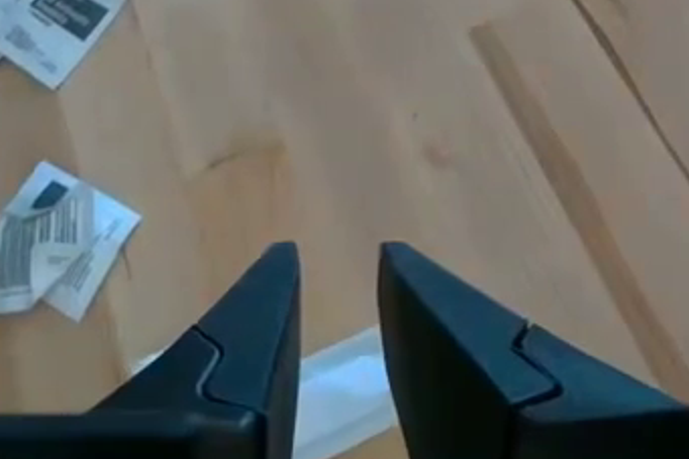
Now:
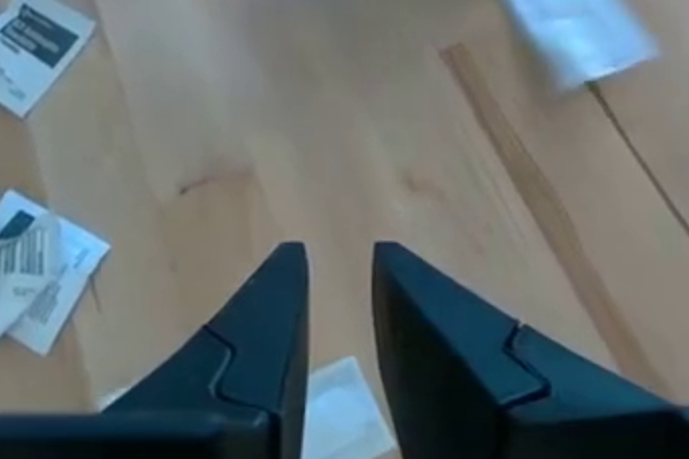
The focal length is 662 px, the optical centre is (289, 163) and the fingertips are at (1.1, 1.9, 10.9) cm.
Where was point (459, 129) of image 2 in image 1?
[485, 108]
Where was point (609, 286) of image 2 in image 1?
[628, 260]
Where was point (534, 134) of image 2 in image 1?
[560, 112]
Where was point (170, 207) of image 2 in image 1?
[200, 180]
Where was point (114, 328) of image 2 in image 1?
[145, 295]
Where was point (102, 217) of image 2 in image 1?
[132, 189]
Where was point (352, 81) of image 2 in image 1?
[380, 59]
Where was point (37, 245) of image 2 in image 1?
[71, 215]
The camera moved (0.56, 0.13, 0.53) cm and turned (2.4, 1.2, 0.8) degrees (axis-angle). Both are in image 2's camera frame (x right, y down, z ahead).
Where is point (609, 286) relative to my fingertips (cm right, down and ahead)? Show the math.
In image 1: (628, 260)
Lens distortion: small
With the camera's turn undone = (628, 260) rotated by (-2.4, -1.2, -0.8) degrees = (614, 283)
Parallax in x = 614 - 609 = 5 px, too small to triangulate
Depth by eye ~ 22.6 cm
Right of the camera = (x - centre x) * depth / focal length = (609 - 289) * 22.6 / 662 = 10.9 cm
Down from the camera = (y - centre y) * depth / focal length = (286 - 163) * 22.6 / 662 = 4.2 cm
Offset = (right, down, depth) - fingertips = (10.9, 4.2, 22.6) - (1.1, 1.9, 10.9) = (9.8, 2.3, 11.7) cm
Between the fingers? no
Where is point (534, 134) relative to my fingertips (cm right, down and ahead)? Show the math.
In image 1: (560, 112)
Lens distortion: small
With the camera's turn undone = (560, 112) rotated by (-2.4, -1.2, -0.8) degrees = (543, 136)
Parallax in x = 543 - 534 = 9 px, too small to triangulate
Depth by eye ~ 25.1 cm
Right of the camera = (x - centre x) * depth / focal length = (534 - 289) * 25.1 / 662 = 9.3 cm
Down from the camera = (y - centre y) * depth / focal length = (134 - 163) * 25.1 / 662 = -1.1 cm
Offset = (right, down, depth) - fingertips = (9.3, -1.1, 25.1) - (1.1, 1.9, 10.9) = (8.2, -3.0, 14.2) cm
Between the fingers? no
